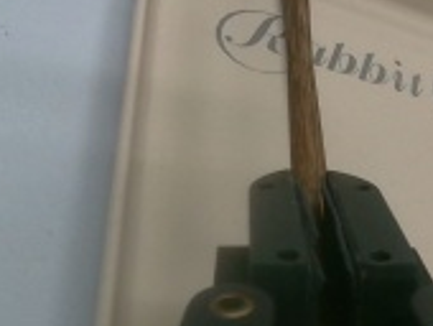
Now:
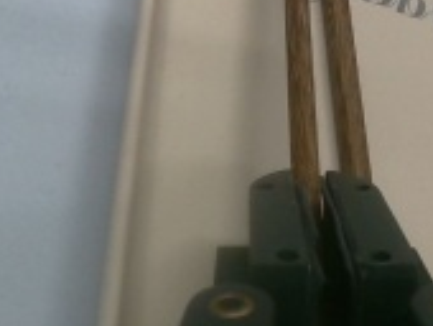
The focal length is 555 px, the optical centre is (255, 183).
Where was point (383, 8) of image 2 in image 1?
[346, 76]
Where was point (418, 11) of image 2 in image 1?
[379, 77]
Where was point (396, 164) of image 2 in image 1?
hidden
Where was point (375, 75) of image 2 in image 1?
[339, 138]
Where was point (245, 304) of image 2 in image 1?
on the gripper
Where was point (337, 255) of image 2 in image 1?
on the gripper
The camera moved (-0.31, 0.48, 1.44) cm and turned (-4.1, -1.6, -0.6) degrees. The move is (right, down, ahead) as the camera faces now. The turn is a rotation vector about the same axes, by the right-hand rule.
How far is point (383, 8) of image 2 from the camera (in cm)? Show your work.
Match in image 1: (346, 76)
Lens distortion: small
Corrected for the turn = (346, 76) rotated by (4.1, 1.6, 0.6) degrees = (365, 35)
Shift in y = 35 - 8 = 27 px
Pixels from centre = 35 - 183 = -148 px
Depth = (focal length × move down - pixels from centre × move ahead) / shift = (555 × 0.48 - (-148) × 1.44) / 27 = (266.4 - (-213.12)) / 27 = 479.52 / 27 = 17.8 cm
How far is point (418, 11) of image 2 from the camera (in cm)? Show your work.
Match in image 1: (379, 77)
Lens distortion: small
Corrected for the turn = (379, 77) rotated by (4.1, 1.6, 0.6) degrees = (399, 36)
Shift in y = 36 - 11 = 25 px
Pixels from centre = 36 - 183 = -147 px
Depth = (focal length × move down - pixels from centre × move ahead) / shift = (555 × 0.48 - (-147) × 1.44) / 25 = (266.4 - (-211.68)) / 25 = 478.08 / 25 = 19.1 cm
